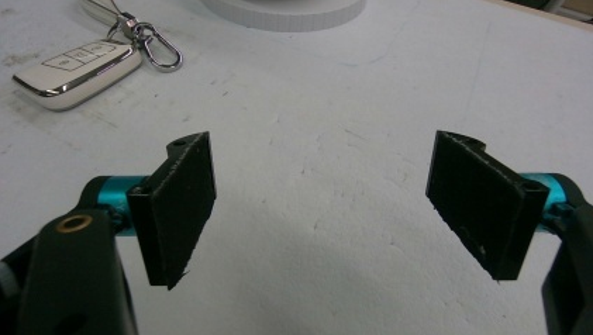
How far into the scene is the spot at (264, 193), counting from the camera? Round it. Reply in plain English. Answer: I'd estimate 6 inches.
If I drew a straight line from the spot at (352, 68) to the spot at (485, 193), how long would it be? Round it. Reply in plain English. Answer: I'd say 7 inches.
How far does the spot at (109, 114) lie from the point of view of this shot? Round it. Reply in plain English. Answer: The spot at (109, 114) sits about 7 inches away.
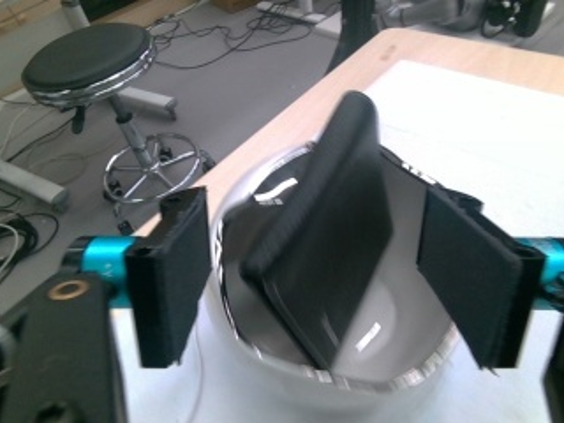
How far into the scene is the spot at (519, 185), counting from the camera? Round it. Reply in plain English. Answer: I'd estimate 12 inches.
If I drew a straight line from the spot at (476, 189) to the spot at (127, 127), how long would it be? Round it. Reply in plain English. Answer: I'd say 39 inches.
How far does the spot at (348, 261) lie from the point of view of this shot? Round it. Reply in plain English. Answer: The spot at (348, 261) sits about 7 inches away.
